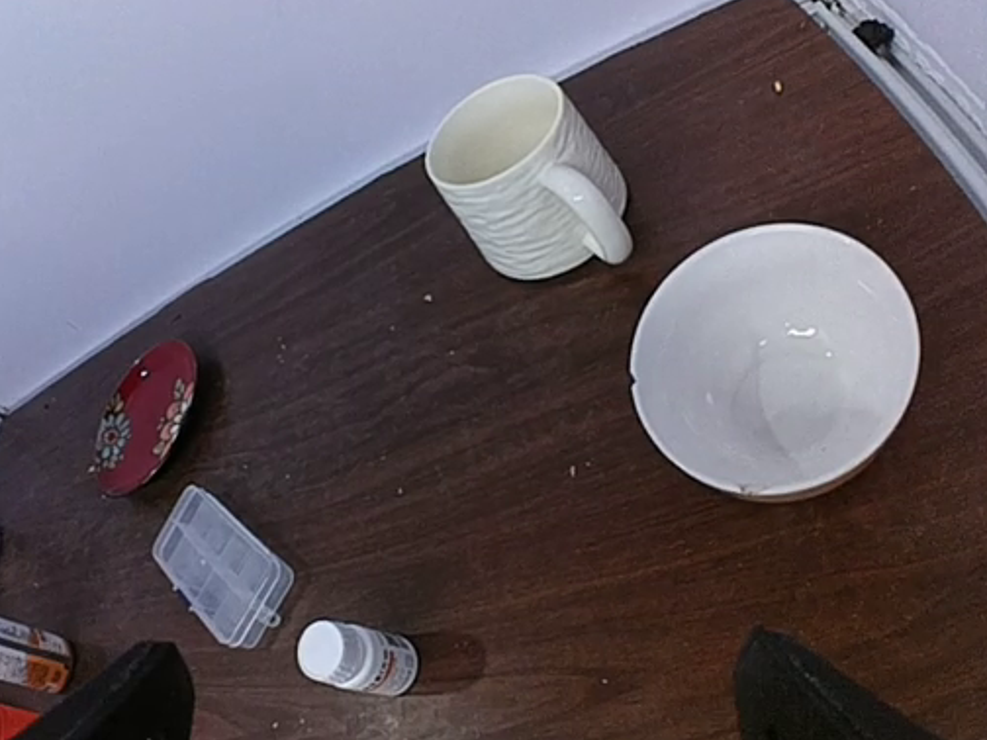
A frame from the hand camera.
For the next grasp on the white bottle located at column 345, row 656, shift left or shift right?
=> left
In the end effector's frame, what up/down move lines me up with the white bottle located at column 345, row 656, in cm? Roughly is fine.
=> down 16
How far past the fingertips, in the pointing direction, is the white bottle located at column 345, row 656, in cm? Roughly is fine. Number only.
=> 13
